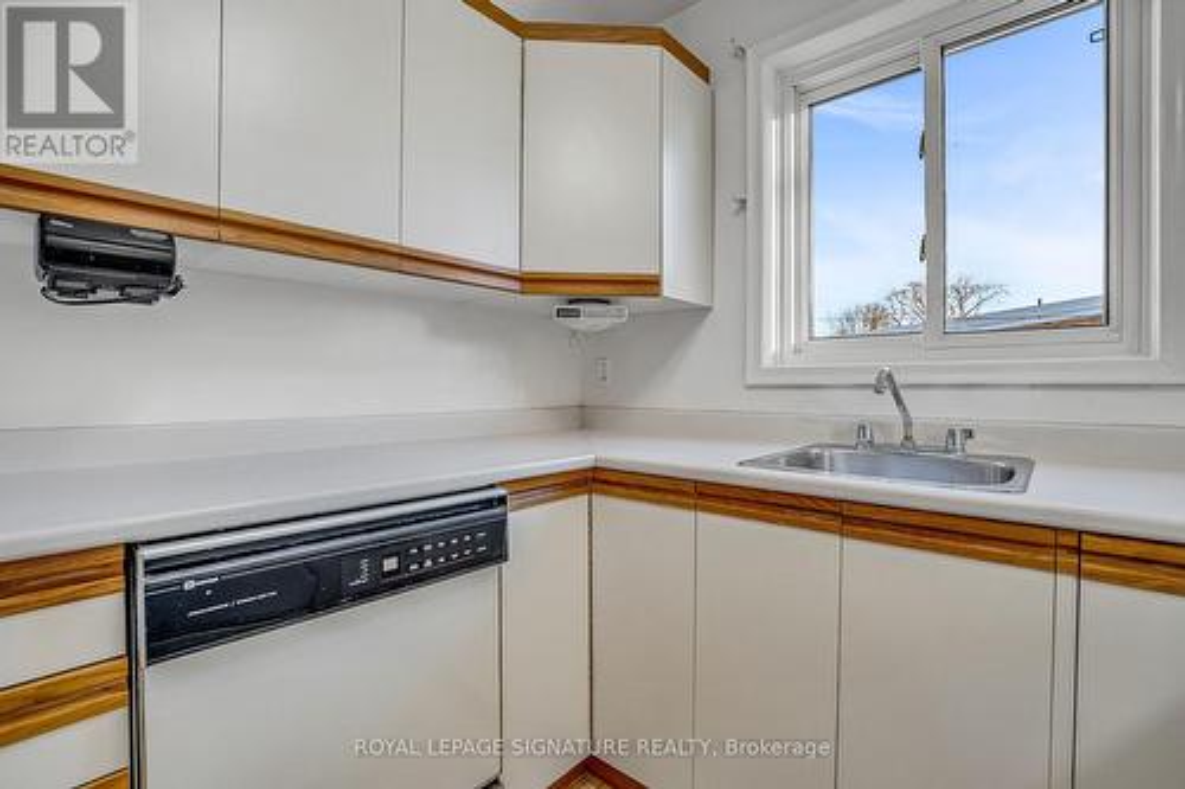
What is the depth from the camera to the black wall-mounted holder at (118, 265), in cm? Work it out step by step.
Opposite edges: (35, 259), (178, 263)
True span parallel to the image plane: about 26.4 cm
Span in pixels = sqrt((178 - 35)^2 + (263 - 259)^2) = 143 px
Focal length: about 560 px
Depth = focal length * true span / span in pixels = 560 * 26.4 / 143 = 103.4 cm
